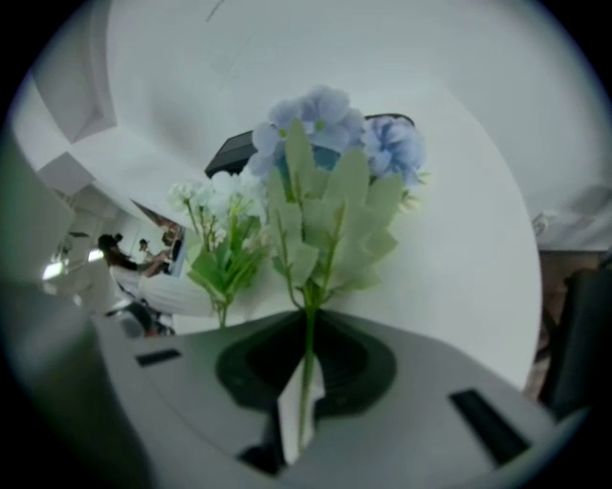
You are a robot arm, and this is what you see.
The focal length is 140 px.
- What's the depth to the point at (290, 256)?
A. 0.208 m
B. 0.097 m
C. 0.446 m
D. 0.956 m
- B. 0.097 m
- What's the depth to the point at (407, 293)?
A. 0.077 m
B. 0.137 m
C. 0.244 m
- A. 0.077 m
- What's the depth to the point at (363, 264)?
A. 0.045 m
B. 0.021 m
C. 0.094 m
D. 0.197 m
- C. 0.094 m
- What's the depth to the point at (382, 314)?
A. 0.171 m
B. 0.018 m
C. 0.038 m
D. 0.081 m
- D. 0.081 m
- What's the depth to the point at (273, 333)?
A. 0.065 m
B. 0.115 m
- A. 0.065 m
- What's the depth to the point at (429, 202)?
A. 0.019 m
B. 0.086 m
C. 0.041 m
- B. 0.086 m
